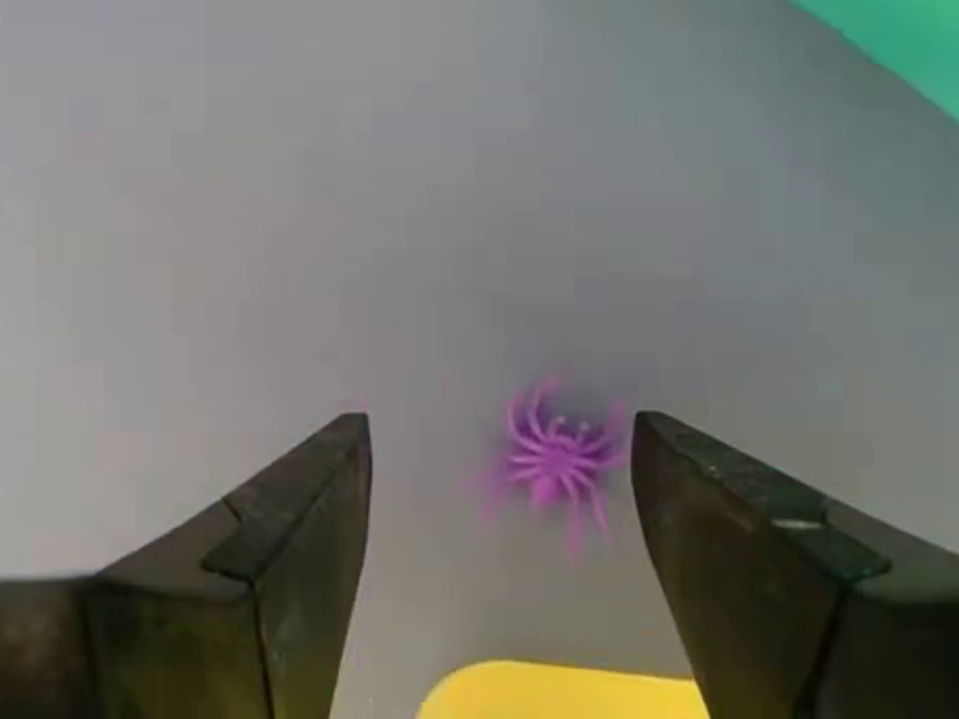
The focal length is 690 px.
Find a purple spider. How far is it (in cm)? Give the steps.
Position in the image: (558, 459)
Edge pixels: (503, 458), (602, 475)
Size in pixels = sqrt((602 - 503)**2 + (475 - 458)**2) = 100 px
Real size ~ 1.9 cm
Depth = focal length * real size / size in pixels = 690 * 1.9 / 100 = 13.1 cm
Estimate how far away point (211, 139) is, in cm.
13.2
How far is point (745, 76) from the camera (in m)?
0.117
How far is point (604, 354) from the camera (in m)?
0.129
